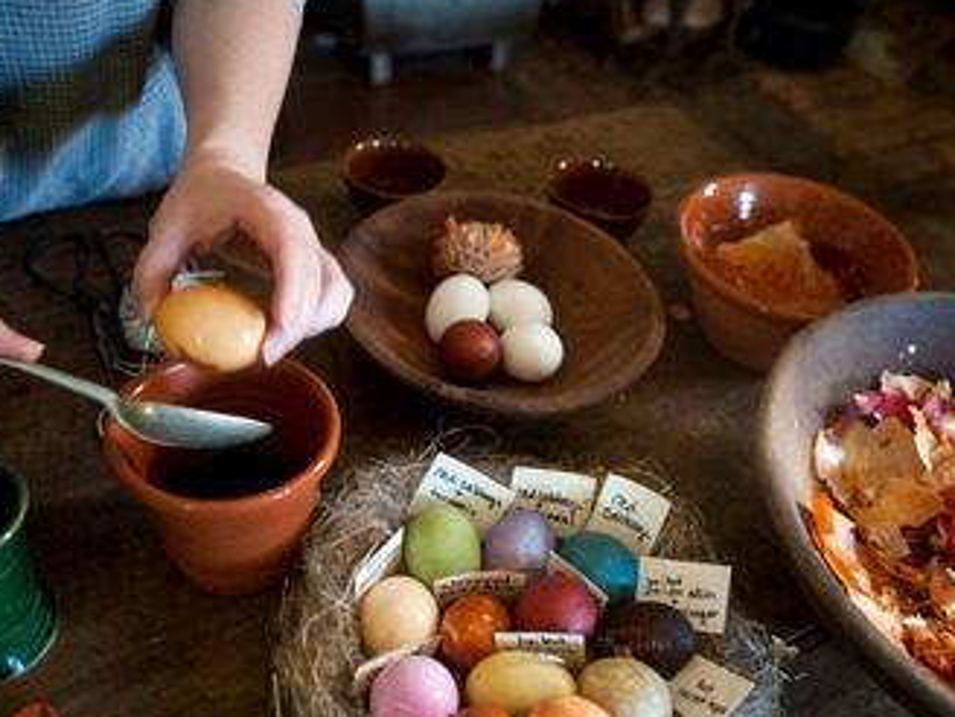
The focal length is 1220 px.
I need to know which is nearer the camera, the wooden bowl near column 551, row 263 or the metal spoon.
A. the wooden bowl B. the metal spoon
B
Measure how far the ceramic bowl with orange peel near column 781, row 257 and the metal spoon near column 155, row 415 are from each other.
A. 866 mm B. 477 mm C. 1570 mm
B
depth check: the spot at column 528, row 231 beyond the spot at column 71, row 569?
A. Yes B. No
A
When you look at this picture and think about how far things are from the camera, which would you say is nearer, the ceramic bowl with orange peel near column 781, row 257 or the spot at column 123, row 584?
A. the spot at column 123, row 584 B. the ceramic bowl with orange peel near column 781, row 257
A
